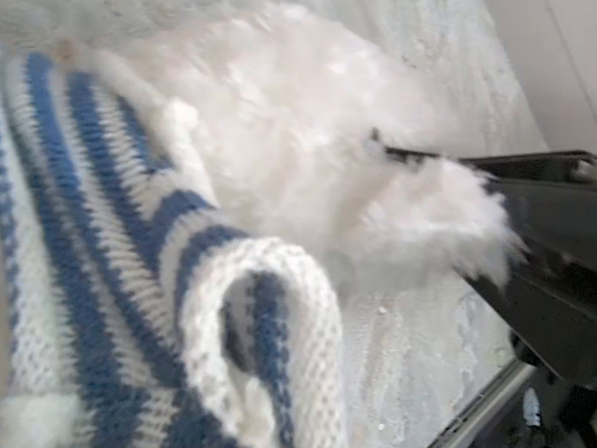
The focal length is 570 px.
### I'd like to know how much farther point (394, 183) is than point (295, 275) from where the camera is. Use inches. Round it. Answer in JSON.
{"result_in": 2}

